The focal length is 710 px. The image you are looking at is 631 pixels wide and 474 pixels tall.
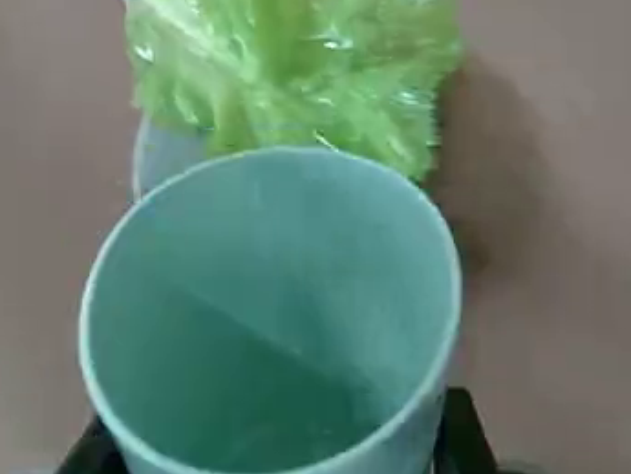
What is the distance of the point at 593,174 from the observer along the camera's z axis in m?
0.270

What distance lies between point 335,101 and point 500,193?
79mm

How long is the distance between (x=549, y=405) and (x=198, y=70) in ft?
0.631

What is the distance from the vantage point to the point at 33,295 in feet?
1.278

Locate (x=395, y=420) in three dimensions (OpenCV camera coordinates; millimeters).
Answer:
(12, 26, 106)

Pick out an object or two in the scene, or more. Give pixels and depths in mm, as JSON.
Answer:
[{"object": "green cup", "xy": [273, 361], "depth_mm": 175}]

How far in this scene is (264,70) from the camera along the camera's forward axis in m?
0.275

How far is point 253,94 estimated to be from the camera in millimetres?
281

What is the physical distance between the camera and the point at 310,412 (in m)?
0.186

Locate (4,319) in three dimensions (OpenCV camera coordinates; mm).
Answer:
(-170, 44, 396)

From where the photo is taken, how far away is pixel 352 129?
255mm

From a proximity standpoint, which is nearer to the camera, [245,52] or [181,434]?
[181,434]

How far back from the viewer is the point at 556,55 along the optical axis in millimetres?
285

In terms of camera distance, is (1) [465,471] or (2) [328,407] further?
(2) [328,407]

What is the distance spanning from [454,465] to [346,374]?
5.8cm

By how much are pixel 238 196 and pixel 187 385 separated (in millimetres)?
47

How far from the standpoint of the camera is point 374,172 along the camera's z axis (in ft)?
0.433

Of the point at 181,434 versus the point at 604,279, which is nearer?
the point at 181,434
